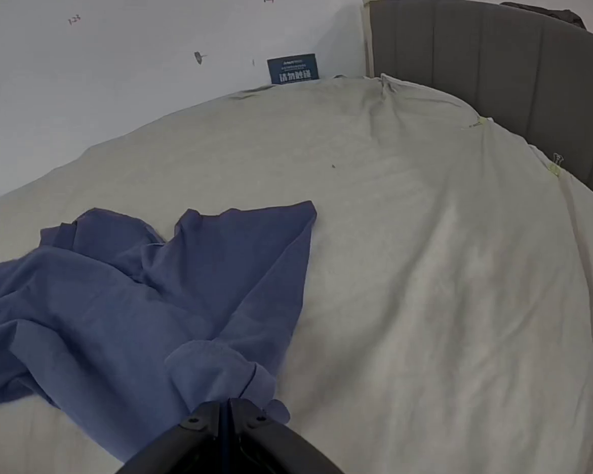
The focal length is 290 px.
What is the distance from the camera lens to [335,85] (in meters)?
0.809

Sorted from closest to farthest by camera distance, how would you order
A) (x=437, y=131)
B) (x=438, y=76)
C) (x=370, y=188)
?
(x=370, y=188)
(x=437, y=131)
(x=438, y=76)

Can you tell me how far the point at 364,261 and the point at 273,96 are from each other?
26.33 inches

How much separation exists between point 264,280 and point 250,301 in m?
0.026

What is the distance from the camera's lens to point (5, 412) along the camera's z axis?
0.493 ft

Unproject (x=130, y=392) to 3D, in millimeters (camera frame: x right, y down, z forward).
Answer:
(-124, 119, 172)

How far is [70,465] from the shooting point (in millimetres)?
133

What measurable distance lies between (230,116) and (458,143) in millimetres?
525

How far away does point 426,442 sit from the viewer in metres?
0.164

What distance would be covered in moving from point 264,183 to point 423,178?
0.759ft

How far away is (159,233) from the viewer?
346 millimetres

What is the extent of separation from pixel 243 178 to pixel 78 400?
365 millimetres

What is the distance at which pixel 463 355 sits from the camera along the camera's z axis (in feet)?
0.698

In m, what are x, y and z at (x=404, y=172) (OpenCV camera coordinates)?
(0.163, -0.097, 0.412)

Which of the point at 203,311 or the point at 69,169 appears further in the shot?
the point at 69,169

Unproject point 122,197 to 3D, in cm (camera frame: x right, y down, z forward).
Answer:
(-29.8, -7.8, 43.8)

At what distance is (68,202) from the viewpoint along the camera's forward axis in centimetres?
47.2

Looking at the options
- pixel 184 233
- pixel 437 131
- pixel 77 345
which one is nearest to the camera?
pixel 77 345

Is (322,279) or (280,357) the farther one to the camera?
(322,279)

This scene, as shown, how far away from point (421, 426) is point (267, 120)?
2.032 ft

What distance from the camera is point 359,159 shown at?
0.447m

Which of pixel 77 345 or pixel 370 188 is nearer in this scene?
pixel 77 345

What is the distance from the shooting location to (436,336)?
0.228 meters
